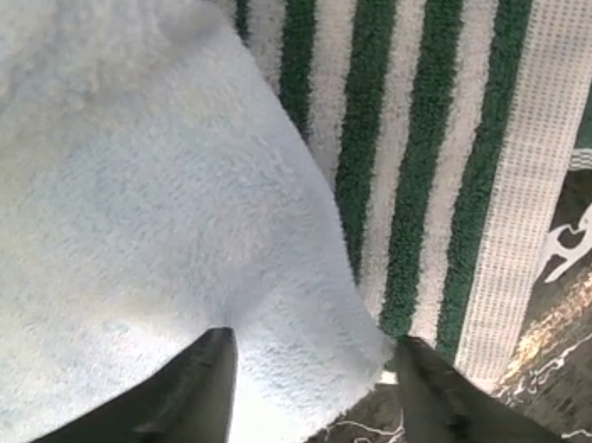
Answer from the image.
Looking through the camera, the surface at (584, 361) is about 19.4cm away.
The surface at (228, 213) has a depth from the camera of 14.0cm.
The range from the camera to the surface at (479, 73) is 15.6cm.
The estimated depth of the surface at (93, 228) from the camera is 14.1cm.
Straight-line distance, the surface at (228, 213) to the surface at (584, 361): 12.4cm.
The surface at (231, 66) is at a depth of 12.9cm.
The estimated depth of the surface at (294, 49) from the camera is 15.5cm.
